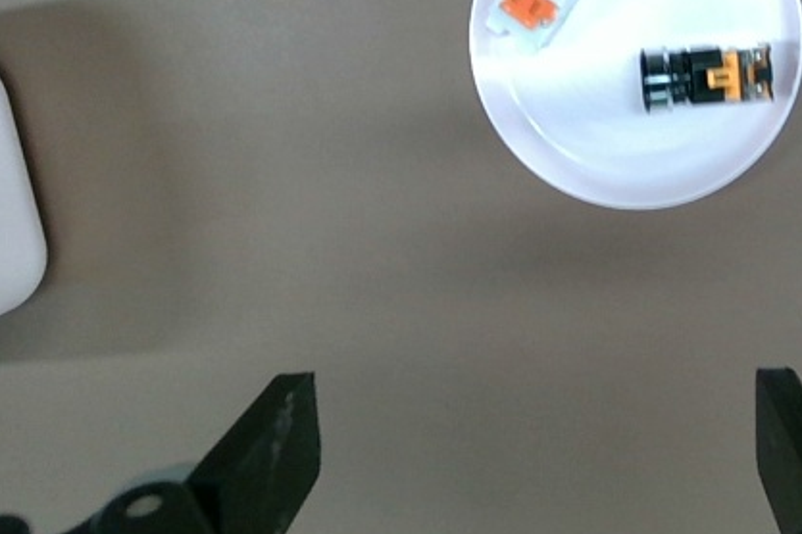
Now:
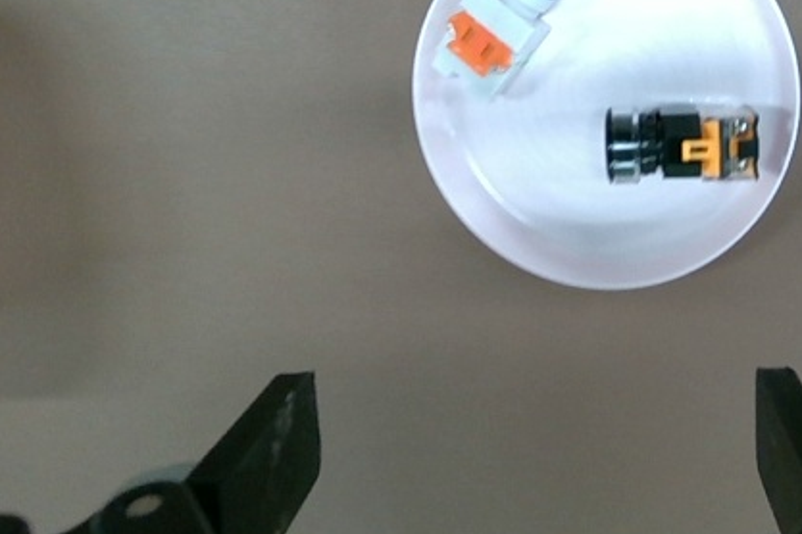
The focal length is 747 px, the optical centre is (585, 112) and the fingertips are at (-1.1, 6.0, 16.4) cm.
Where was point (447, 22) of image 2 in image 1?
out of view
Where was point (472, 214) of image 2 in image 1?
[525, 152]
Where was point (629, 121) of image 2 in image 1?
[661, 58]
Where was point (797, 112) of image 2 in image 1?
out of view
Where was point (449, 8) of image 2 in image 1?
out of view
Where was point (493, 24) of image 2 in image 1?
out of view
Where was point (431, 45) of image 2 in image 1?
[484, 6]
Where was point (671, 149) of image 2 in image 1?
[698, 80]
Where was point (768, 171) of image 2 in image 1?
[781, 95]
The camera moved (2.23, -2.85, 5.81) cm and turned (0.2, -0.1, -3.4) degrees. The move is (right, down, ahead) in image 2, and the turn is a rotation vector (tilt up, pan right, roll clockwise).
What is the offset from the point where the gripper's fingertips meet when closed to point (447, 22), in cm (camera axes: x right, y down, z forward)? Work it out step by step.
Same point in image 1: out of view, so can't triangulate
Estimated depth ≈ 35.9 cm
Right of the camera = (x - centre x) · depth / focal length = (447 - 585) · 35.9 / 747 = -6.6 cm
Down from the camera = (y - centre y) · depth / focal length = (22 - 112) · 35.9 / 747 = -4.3 cm
From the fingertips = (right, down, depth) - fingertips = (-6.6, -4.3, 35.9) - (-1.1, 6.0, 16.4) = (-5.5, -10.3, 19.5) cm
Between the fingers? no
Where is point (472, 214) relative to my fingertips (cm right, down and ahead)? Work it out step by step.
Same point in image 1: (525, 152)
Lens distortion: small
With the camera's turn undone = (525, 152) rotated by (-0.2, 0.1, 3.4) degrees = (524, 151)
Shift in y = 151 - 214 = -63 px
Pixels from centre = 151 - 112 = 39 px
Depth = (focal length · move down - pixels from centre · move ahead) / shift = (747 · (-2.85) - 39 · 5.81) / (-63) = (-2128.95 - 226.59) / (-63) = -2355.54 / (-63) = 37.4 cm
Right of the camera = (x - centre x) · depth / focal length = (472 - 585) · 37.4 / 747 = -5.7 cm
Down from the camera = (y - centre y) · depth / focal length = (214 - 112) · 37.4 / 747 = 5.1 cm
From the fingertips = (right, down, depth) - fingertips = (-5.7, 5.1, 37.4) - (-1.1, 6.0, 16.4) = (-4.6, -0.9, 21.0) cm
Between the fingers? no
